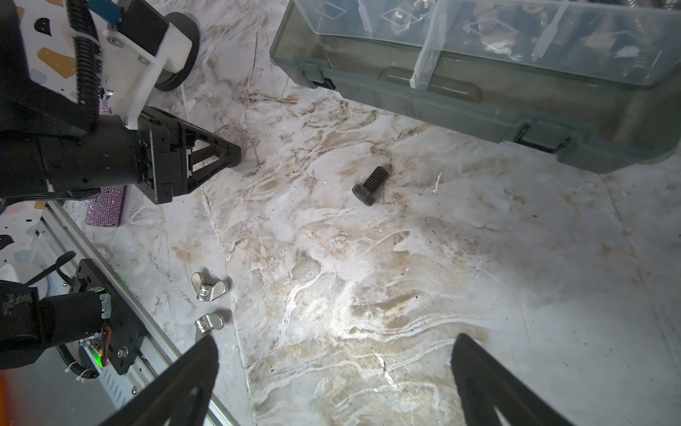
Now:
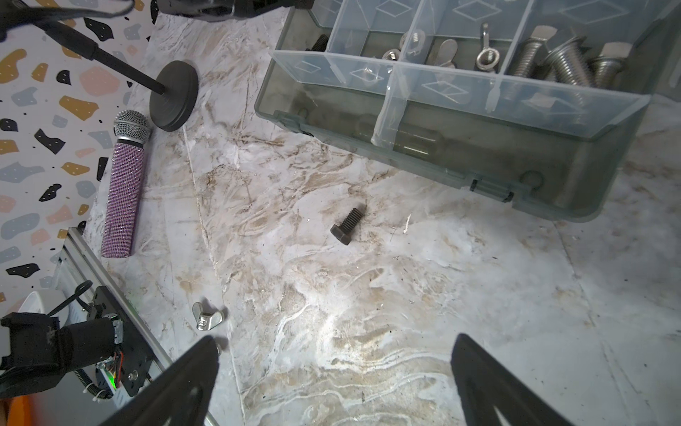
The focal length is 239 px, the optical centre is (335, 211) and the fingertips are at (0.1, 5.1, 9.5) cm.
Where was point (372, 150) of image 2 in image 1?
[407, 95]
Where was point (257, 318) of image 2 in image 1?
[265, 288]
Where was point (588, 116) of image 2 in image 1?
[654, 55]
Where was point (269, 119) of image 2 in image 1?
[285, 68]
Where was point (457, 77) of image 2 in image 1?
[508, 9]
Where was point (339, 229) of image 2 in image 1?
[362, 187]
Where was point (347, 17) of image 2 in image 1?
out of view
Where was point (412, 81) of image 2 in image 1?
[450, 22]
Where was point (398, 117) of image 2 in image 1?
[434, 62]
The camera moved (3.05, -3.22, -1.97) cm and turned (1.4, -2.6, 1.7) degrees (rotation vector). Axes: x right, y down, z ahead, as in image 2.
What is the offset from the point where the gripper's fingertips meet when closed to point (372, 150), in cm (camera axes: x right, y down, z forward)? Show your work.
Same point in image 1: (407, 95)
Lens distortion: small
Without the rotation = (407, 95) rotated by (-1.4, 2.6, -1.7) degrees = (415, 98)
Parallax in y = 98 - 150 = -52 px
Pixels from centre = 98 - 211 = -113 px
Depth = (focal length * move down - pixels from centre * move ahead) / parallax = (239 * (-3.22) - (-113) * (-1.97)) / (-52) = (-769.58 - 222.61) / (-52) = -992.19 / (-52) = 19.1 cm
Right of the camera: about 3.0 cm
Down from the camera: about -4.5 cm
From the fingertips = (right, down, depth) - fingertips = (3.0, -4.5, 19.1) - (0.1, 5.1, 9.5) = (2.9, -9.6, 9.6) cm
Between the fingers? no
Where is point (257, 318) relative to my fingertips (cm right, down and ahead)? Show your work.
Same point in image 1: (265, 288)
Lens distortion: small, but non-square pixels can throw off triangulation
Estimated depth: about 29.0 cm
Right of the camera: about -9.4 cm
Down from the camera: about 12.1 cm
From the fingertips = (right, down, depth) - fingertips = (-9.4, 12.1, 29.0) - (0.1, 5.1, 9.5) = (-9.5, 7.0, 19.5) cm
Between the fingers? no
